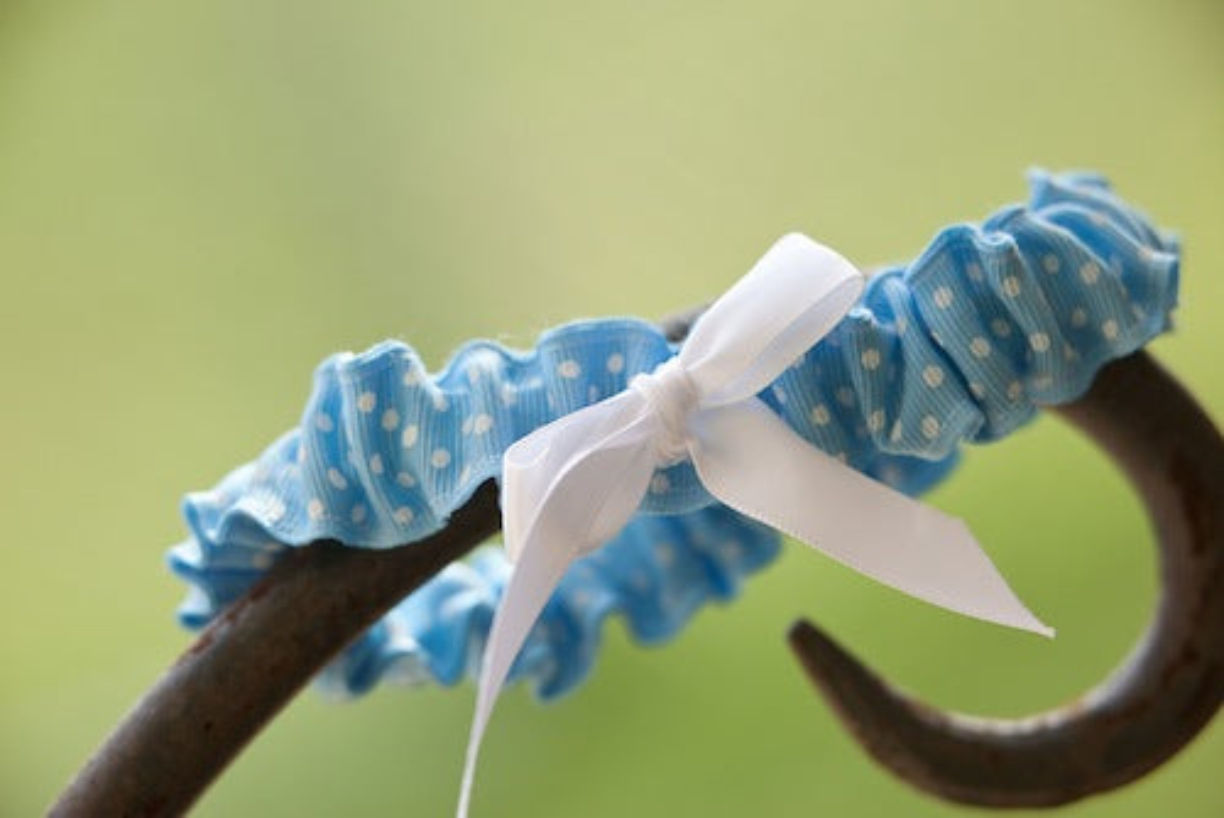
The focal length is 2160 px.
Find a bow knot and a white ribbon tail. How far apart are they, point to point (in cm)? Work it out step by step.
Bow knot: pixel (669, 407), depth ≈ 25.3 cm
White ribbon tail: pixel (848, 515), depth ≈ 25.6 cm
Offset across the image ≈ 2.5 cm
Depth offset = 25.6 − 25.3 = 0.3 cm
Total distance = √(offset across the image² + depth offset²) = √(2.5² + 0.3²) = 2.5 cm
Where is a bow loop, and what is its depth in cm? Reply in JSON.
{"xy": [769, 319], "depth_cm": 25.3}
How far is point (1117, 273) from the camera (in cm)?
26.7
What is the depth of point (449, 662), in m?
0.313
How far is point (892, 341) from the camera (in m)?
0.263
